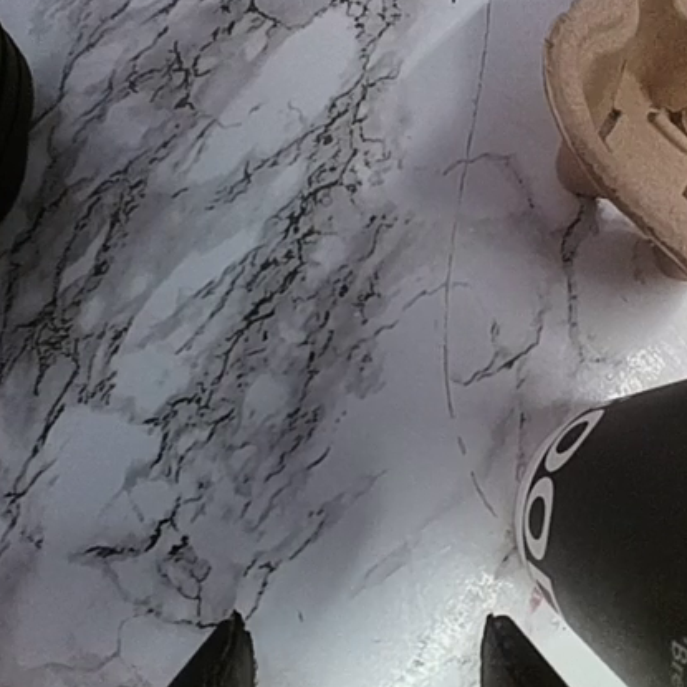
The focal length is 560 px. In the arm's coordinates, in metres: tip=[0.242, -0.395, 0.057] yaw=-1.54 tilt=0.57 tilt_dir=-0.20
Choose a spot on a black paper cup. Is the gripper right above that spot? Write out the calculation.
Black paper cup: pixel (679, 514)
Spot straight below the gripper: (341, 579)
Offset right in the picture ≈ 0.039 m
Offset up in the picture ≈ 0.028 m
Picture right, in the arm's axes = (cos(yaw), sin(yaw)) = (cos(-1.54), sin(-1.54)) = (0.031, -1.000)
Picture up, in the arm's axes = (-sin(yaw), cos(yaw)) = (1.000, 0.031)
Move = offset right × picture right + offset up × picture up = 0.039 × (0.031, -1.000) + 0.028 × (1.000, 0.031) = (0.029, -0.038) m
Goal = tip + move = (0.242, -0.395) + (0.029, -0.038) = (0.271, -0.433) m
Length of the move = √(0.029² + (-0.038)²) = 0.048 m
Lined up (within 0.02 m)? 0.048 ≥ 0.02, so no
